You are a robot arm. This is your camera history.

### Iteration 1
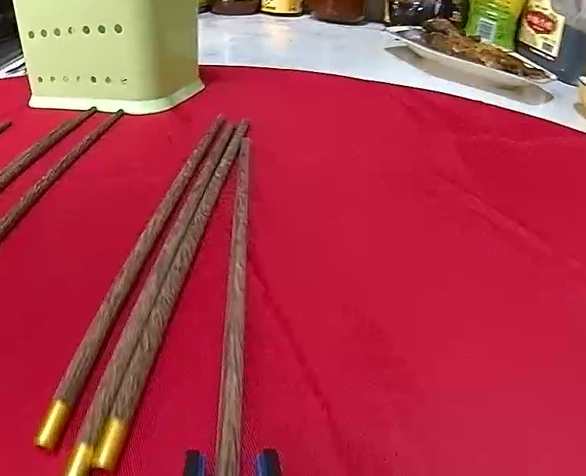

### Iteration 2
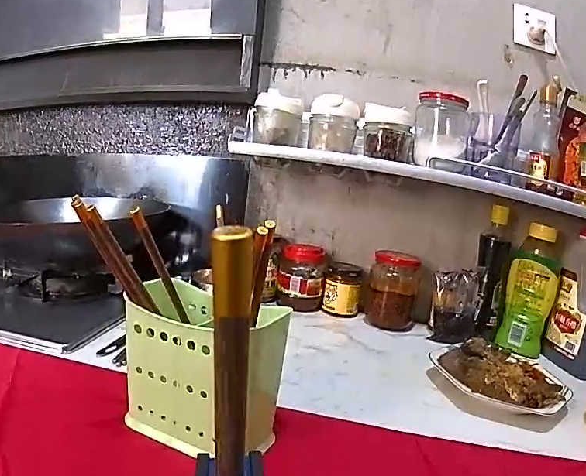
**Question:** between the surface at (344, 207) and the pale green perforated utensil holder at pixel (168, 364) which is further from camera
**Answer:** The surface at (344, 207)

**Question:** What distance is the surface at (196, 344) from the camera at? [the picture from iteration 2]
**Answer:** Approx. 37.5 centimetres

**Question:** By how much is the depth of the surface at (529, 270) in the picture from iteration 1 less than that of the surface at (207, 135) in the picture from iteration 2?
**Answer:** 70.9 centimetres

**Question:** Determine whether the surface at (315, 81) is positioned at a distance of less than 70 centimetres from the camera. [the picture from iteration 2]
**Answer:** Nope

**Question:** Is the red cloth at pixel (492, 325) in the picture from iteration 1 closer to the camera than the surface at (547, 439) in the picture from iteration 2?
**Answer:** Yep

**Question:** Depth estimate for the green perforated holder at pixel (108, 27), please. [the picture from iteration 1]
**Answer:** Approx. 29.8 centimetres

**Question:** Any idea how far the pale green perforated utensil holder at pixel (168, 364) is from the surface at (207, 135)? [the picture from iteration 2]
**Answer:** Approx. 62.3 centimetres

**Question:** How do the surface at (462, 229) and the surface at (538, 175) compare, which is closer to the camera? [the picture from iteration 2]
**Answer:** The surface at (538, 175)

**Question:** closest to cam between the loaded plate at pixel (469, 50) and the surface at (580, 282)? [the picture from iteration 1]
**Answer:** The surface at (580, 282)

